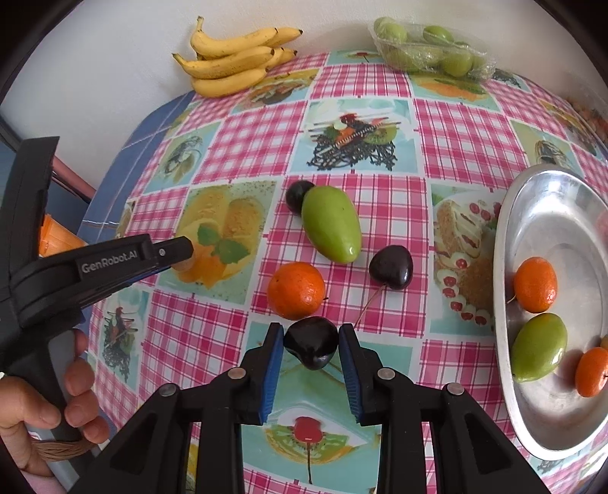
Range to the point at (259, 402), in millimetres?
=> Around 68 mm.
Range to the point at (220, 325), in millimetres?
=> Around 171 mm.
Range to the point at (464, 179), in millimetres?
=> Around 152 mm.
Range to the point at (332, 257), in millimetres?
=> Around 143 mm.
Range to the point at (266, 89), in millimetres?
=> Around 274 mm.
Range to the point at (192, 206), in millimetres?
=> Around 226 mm.
